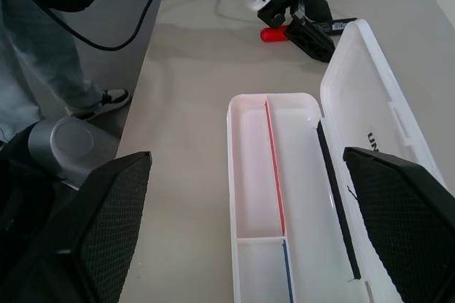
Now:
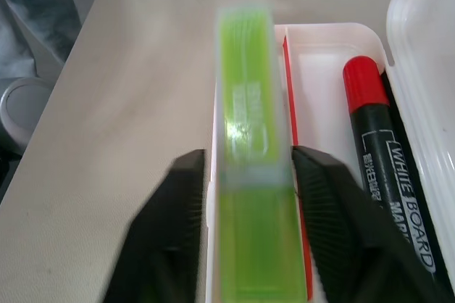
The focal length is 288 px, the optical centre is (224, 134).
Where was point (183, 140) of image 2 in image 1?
[215, 159]
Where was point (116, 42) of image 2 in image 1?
[165, 100]
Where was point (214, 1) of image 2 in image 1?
[225, 74]
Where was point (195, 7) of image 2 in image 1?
[213, 78]
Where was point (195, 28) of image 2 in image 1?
[215, 92]
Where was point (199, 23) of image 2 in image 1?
[217, 88]
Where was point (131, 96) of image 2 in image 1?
[180, 134]
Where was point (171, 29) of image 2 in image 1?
[199, 92]
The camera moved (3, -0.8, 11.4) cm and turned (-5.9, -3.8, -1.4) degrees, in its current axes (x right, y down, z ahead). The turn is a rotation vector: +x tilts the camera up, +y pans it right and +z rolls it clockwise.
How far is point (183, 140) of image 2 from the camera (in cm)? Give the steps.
Same point in image 1: (215, 159)
Lens distortion: small
Corrected for the turn = (215, 159) rotated by (5.9, 3.8, 1.4) degrees = (234, 129)
Disparity in x = 234 - 183 = 51 px
Pixels from centre = 234 - 224 = 10 px
Depth = (focal length × move right - pixels from centre × move ahead) / disparity = (288 × 3 - 10 × 11.4) / 51 = (864 - 114) / 51 = 750 / 51 = 14.7 cm
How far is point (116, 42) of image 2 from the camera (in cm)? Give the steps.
Same point in image 1: (165, 100)
Lens distortion: small
Corrected for the turn = (165, 100) rotated by (5.9, 3.8, 1.4) degrees = (185, 69)
Disparity in x = 185 - 116 = 69 px
Pixels from centre = 185 - 224 = -39 px
Depth = (focal length × move right - pixels from centre × move ahead) / disparity = (288 × 3 - (-39) × 11.4) / 69 = (864 - (-444.6)) / 69 = 1308.6 / 69 = 19.0 cm
